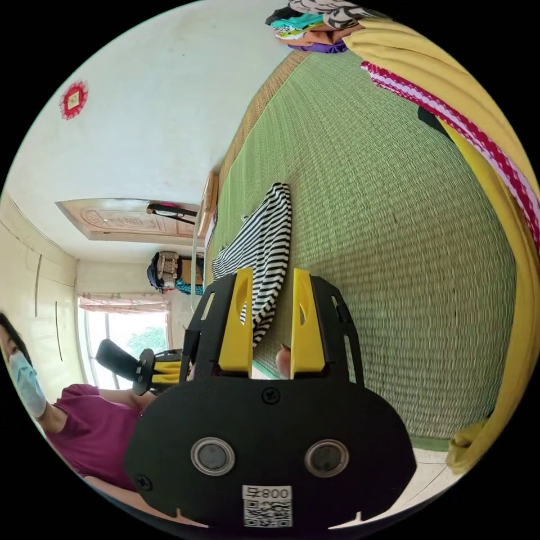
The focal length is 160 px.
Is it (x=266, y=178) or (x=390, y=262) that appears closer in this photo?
(x=390, y=262)

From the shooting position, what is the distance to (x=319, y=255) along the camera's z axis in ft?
0.627

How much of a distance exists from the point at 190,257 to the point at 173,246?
0.531 meters

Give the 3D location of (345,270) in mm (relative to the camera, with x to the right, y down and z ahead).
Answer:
(78, -3, 155)

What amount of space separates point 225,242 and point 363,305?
0.620 metres

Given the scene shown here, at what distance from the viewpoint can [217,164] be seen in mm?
915

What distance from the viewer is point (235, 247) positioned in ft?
1.555

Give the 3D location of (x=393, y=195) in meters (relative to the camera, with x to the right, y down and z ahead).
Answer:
(0.112, -0.072, 0.108)

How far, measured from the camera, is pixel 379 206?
0.122 m

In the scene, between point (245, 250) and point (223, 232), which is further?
point (223, 232)

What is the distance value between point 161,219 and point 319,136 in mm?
1994

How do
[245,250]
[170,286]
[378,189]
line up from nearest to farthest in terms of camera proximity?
[378,189], [245,250], [170,286]

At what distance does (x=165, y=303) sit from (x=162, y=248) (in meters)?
1.234

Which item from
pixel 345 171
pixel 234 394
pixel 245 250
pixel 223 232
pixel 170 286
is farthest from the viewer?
pixel 170 286

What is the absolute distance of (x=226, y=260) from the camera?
0.591 metres

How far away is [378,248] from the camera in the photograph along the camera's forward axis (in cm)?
12.5

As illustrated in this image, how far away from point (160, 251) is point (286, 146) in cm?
279.9

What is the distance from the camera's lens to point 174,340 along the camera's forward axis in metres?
2.818

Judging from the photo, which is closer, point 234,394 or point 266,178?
point 234,394

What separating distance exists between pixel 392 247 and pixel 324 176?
13.7 cm

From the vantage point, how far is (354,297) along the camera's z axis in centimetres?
14.3

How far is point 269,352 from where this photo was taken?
0.857 feet

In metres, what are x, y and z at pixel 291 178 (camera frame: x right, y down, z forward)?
(0.035, -0.171, 0.253)
